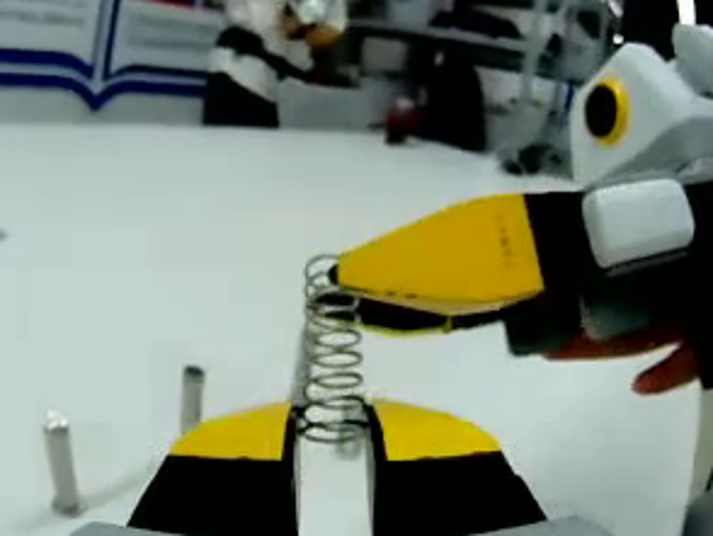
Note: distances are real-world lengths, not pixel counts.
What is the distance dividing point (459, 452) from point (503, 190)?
1.235m

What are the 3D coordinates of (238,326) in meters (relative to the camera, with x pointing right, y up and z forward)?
(-0.094, -0.049, 0.410)

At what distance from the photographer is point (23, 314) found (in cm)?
33.2

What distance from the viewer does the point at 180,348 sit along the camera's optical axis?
14.16 inches

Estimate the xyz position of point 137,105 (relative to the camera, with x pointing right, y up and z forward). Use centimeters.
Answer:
(-106.4, 75.8, 223.3)

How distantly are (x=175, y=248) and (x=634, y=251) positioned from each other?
1.576ft

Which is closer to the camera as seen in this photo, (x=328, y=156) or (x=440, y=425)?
(x=440, y=425)

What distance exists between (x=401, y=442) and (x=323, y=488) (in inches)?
7.71

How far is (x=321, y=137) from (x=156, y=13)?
4.105 ft

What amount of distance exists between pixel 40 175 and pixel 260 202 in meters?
0.334

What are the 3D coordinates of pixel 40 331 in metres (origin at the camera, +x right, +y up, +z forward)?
(-0.225, -0.056, 0.321)

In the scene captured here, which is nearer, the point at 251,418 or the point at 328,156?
the point at 251,418

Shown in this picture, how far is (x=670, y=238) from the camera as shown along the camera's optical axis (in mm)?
118

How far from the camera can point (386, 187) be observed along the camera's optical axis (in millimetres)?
1009

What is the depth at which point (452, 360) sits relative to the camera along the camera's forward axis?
425mm

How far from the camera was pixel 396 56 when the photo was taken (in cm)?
304.2

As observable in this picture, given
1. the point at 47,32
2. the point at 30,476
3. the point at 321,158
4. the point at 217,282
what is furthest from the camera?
the point at 47,32

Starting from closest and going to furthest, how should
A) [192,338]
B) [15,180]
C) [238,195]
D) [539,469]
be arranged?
[539,469], [192,338], [15,180], [238,195]

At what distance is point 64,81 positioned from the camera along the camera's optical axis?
1888 millimetres

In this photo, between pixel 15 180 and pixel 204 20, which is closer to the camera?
pixel 15 180

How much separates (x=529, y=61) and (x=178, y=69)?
5.573 ft

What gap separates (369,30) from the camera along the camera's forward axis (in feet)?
8.515

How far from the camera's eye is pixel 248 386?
33.9cm
